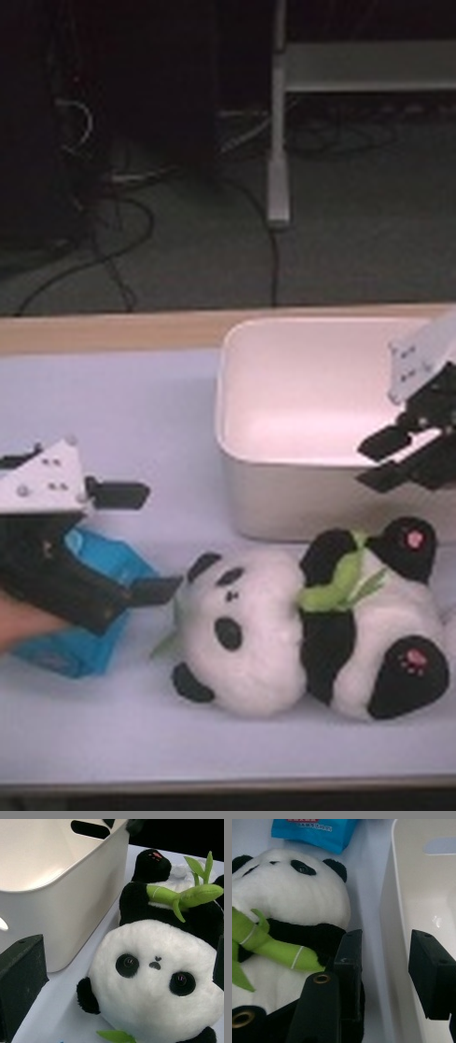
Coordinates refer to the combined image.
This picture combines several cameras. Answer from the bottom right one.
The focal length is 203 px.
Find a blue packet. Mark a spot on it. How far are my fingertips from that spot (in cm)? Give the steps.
Where the fingertips would meet: at (382, 942), depth ≈ 11.2 cm
Blue packet: at (312, 830), depth ≈ 29.3 cm
Forward = object depth − fingertip depth = 29.3 − 11.2 = 18.1 cm
Right of the fingertips ≈ -8.7 cm
Down from the fingertips ≈ -15.2 cm
Straight-line distance = √(forward² + right² + down²) = √(18.1² + (-8.7)² + (-15.2)²) = 25.2 cm
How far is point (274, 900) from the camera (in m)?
0.174
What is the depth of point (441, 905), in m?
0.284
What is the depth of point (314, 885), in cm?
19.4
